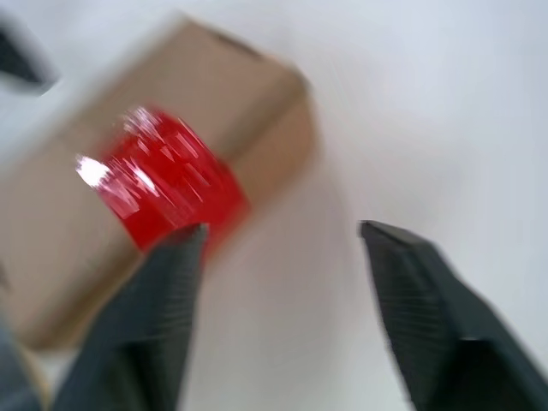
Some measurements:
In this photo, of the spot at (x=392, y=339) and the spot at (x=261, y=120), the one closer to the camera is the spot at (x=392, y=339).
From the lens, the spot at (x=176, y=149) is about 129 millimeters away.
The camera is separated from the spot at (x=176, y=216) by 127 millimeters.
